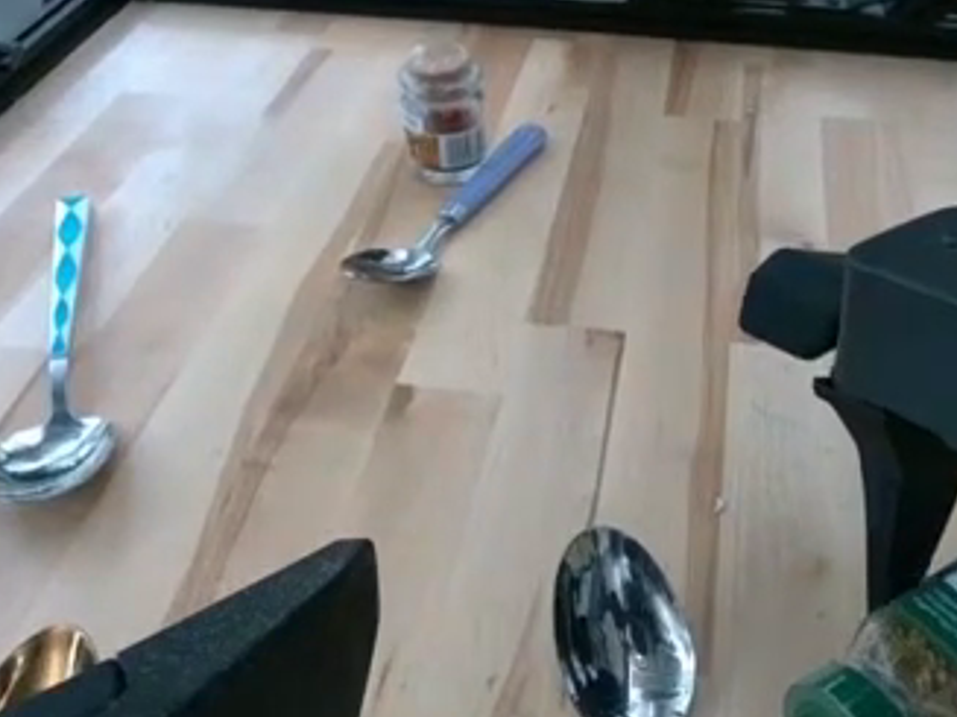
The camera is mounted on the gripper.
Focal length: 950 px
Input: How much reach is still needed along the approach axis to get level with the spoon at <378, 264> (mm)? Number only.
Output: 310
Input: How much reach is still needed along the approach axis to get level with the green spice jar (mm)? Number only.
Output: 106
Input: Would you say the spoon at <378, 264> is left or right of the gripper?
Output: left
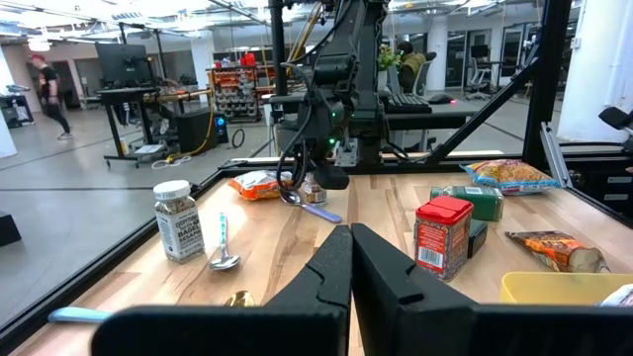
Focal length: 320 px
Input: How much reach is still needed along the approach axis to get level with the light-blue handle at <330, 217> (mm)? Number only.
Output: 396
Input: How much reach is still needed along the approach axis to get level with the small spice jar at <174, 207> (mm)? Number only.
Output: 291
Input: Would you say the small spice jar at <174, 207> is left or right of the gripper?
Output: left
